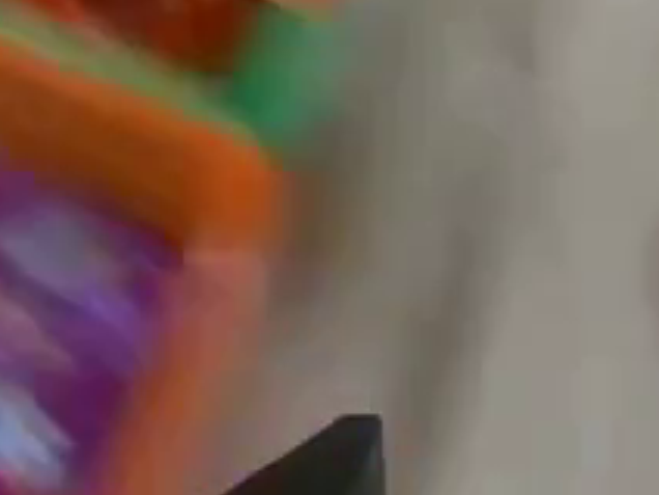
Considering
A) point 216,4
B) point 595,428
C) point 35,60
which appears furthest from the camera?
point 595,428

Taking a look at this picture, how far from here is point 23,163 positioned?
0.955ft

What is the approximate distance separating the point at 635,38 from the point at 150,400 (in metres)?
0.217

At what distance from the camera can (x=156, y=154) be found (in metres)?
0.270

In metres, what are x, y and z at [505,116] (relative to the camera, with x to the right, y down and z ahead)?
(0.061, -0.045, 0.344)

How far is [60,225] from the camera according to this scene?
28.7 cm

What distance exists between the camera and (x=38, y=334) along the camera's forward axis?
0.268 metres

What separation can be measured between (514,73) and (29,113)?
0.532ft

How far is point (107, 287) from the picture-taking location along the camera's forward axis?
0.282 metres

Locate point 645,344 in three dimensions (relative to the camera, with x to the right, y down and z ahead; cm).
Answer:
(10.7, 3.3, 32.9)

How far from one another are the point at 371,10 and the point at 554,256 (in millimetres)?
103

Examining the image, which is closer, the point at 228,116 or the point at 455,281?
the point at 228,116

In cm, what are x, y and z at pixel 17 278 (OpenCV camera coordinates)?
(-7.9, 0.8, 27.5)

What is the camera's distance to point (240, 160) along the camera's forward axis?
260mm

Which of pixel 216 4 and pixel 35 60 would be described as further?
pixel 216 4

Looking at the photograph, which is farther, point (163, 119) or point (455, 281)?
point (455, 281)

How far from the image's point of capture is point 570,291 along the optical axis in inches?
12.97

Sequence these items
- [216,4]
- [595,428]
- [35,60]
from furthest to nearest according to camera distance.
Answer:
1. [595,428]
2. [216,4]
3. [35,60]

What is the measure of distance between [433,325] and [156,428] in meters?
0.106

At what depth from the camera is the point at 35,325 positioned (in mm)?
268

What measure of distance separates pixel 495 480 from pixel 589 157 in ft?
0.388

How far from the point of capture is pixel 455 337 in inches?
12.48

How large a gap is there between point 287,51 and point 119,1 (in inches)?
1.91
